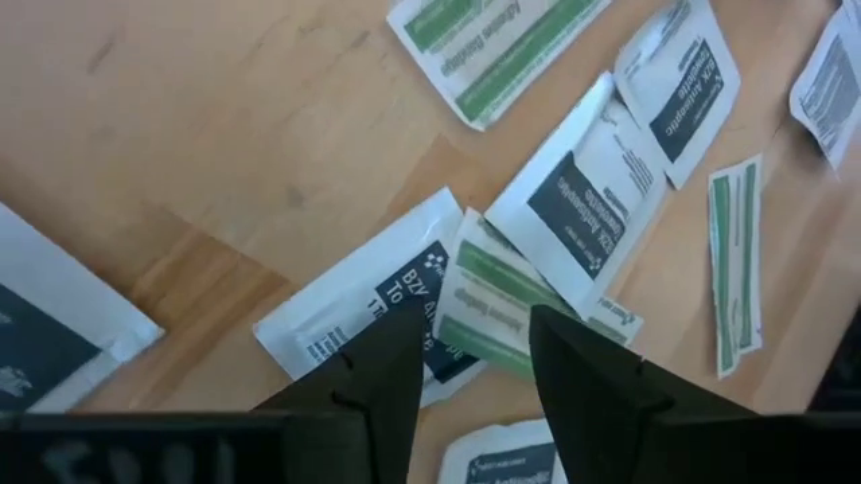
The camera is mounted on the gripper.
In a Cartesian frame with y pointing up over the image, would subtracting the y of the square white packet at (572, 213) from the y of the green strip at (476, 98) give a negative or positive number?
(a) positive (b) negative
(a) positive
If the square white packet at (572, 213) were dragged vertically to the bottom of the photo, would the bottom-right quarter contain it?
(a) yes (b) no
(a) yes
